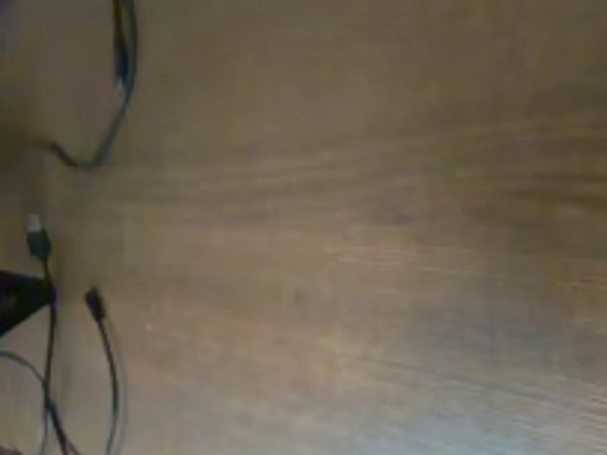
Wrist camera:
[request] Looking from the camera, how much further away is pixel 236,188 than pixel 441,373 in centimeters? A rough figure will do.
[reply] About 15 cm
[request] the depth at pixel 224,343 in centimeters? A rough figure will do.
[reply] About 55 cm
[request] What distance separates pixel 102,355 from the camera in centimeters? A rough figure will do.
[reply] About 68 cm
